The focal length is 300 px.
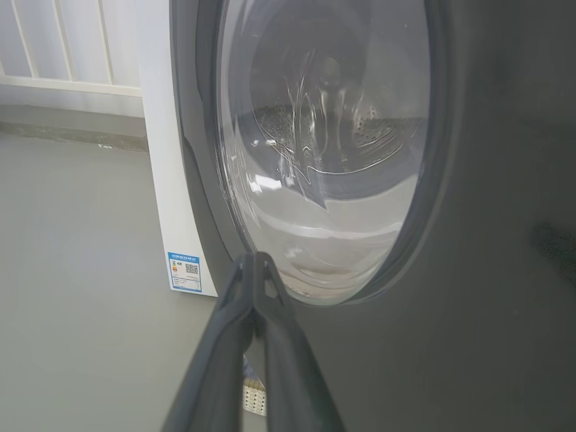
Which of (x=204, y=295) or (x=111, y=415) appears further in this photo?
(x=204, y=295)

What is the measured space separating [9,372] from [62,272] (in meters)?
0.23

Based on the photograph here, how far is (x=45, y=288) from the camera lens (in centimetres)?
58.6

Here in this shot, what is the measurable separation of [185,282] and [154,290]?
0.334 feet

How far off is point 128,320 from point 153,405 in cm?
17.8

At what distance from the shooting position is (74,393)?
444mm

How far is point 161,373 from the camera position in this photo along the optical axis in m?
0.49

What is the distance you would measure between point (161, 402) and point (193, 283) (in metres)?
0.21

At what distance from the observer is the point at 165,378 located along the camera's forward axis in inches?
19.29

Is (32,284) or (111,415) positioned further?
(32,284)

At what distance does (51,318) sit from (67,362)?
0.11 meters

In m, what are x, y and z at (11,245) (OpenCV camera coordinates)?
(-0.694, 0.076, 0.663)

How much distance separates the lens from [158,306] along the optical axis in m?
0.60

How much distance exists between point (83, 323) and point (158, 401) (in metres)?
0.23

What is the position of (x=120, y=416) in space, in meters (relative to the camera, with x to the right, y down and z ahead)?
(-0.260, 0.312, 0.433)

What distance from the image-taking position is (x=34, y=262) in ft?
2.08

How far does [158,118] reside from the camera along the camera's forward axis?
1.275ft

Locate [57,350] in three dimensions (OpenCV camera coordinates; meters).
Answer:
(-0.415, 0.245, 0.490)

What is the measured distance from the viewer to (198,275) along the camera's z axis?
573 millimetres

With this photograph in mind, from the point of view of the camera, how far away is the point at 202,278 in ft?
1.88
